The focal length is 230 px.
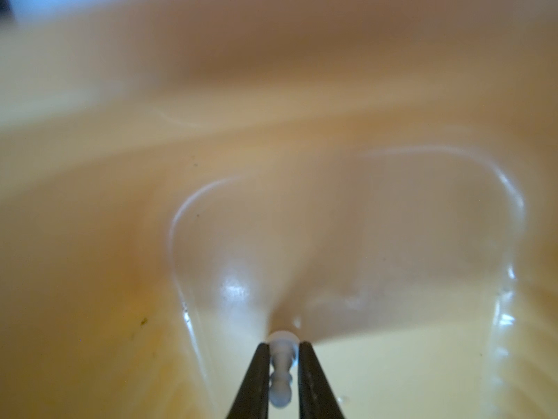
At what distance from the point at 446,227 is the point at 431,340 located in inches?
1.87

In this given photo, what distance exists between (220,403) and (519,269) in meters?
0.136

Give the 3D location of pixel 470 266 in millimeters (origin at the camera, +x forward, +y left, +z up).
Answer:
(85, -71, -20)

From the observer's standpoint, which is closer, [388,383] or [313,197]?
[313,197]

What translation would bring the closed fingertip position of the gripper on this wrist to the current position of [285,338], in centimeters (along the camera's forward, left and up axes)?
(0.2, -0.2, 0.5)

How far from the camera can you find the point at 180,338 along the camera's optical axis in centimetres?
9.9

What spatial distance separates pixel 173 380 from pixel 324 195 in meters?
0.095

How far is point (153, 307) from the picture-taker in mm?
90

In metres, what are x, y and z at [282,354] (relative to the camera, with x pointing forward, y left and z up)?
(0.090, -0.001, -0.053)

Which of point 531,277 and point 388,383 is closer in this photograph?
point 531,277

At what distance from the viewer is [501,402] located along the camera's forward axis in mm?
97

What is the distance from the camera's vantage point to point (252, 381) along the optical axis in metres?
0.068

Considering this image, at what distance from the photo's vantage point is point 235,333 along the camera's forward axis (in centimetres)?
9.9

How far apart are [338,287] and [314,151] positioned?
49mm

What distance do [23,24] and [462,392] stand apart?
0.209m

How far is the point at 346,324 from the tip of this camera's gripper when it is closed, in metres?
0.029

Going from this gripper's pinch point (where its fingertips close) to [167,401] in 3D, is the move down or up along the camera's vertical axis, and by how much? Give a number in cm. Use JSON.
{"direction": "down", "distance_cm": 1.8}

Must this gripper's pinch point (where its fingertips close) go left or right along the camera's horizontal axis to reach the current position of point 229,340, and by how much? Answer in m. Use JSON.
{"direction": "left", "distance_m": 0.022}

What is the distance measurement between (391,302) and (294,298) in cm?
3.8

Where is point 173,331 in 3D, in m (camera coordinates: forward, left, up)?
(0.096, 0.043, -0.047)

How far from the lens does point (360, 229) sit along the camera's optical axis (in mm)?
83

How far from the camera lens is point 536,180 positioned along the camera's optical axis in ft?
0.236

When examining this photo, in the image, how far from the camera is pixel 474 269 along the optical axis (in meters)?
0.085

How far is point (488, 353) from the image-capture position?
0.095 m
